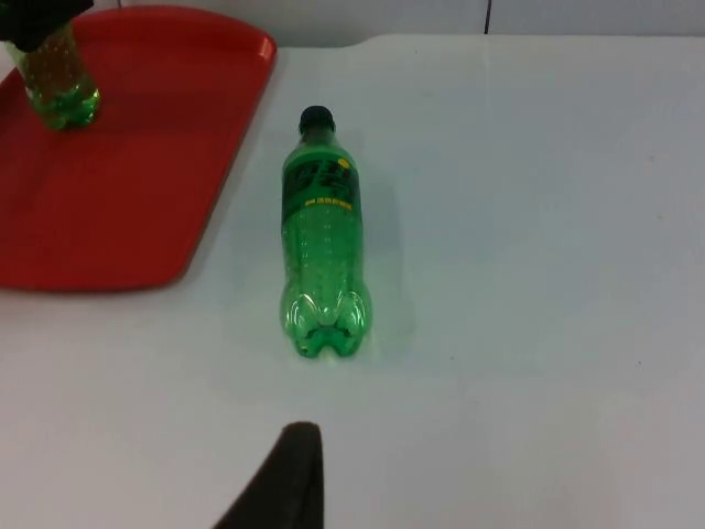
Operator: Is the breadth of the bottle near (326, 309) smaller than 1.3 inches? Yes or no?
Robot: no
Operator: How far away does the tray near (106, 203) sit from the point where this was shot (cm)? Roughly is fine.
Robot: The range from the camera to the tray near (106, 203) is 57 centimetres.
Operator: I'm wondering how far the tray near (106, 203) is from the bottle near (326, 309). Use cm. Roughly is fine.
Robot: The distance separating the bottle near (326, 309) and the tray near (106, 203) is roughly 24 centimetres.
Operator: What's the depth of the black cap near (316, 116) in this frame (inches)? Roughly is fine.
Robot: Along the camera's viewing axis, the black cap near (316, 116) is 23 inches out.
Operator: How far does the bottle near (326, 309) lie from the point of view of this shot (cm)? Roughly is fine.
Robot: The bottle near (326, 309) lies at roughly 44 centimetres from the camera.
